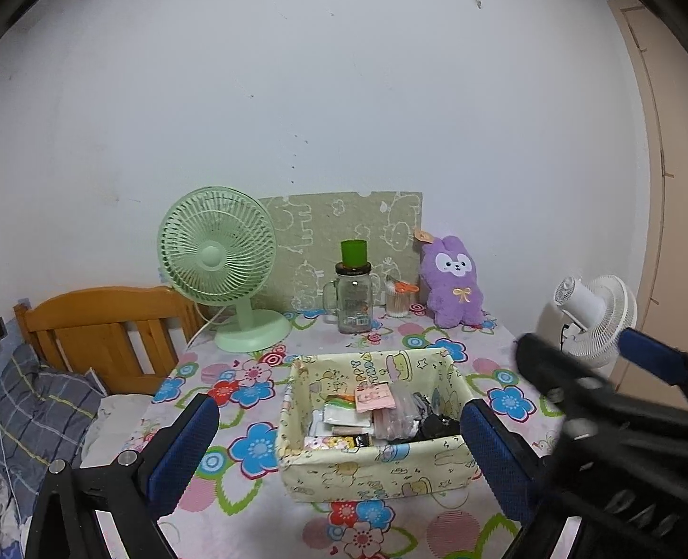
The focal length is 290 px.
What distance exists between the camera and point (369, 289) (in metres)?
0.597

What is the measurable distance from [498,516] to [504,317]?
68.7cm

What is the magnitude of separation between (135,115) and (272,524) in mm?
901

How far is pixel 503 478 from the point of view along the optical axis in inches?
2.55

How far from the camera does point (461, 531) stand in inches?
7.49

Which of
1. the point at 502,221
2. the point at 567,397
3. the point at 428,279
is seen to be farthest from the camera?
the point at 502,221

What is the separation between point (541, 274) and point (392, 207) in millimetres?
523

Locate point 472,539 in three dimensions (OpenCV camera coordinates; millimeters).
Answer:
(131, 249, 178)

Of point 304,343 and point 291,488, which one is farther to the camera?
point 304,343

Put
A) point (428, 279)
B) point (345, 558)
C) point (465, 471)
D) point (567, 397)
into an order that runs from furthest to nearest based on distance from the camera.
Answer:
point (428, 279)
point (465, 471)
point (345, 558)
point (567, 397)

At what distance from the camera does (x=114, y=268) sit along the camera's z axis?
2.120ft

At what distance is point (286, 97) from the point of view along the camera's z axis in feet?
1.885

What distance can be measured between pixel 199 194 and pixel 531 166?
813 millimetres

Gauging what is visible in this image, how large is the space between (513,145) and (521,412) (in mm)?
667

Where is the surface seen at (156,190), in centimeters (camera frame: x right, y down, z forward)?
(-47.2, -24.1, 60.6)

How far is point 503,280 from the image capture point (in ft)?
2.467

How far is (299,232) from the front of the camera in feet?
2.237

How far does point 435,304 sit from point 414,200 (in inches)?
10.04

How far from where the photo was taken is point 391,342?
0.566 meters

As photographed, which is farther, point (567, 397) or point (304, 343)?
point (304, 343)

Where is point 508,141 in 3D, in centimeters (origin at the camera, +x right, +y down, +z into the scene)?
(43.8, -38.5, 63.3)

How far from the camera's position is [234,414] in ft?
1.238

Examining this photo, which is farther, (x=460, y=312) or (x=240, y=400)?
(x=460, y=312)
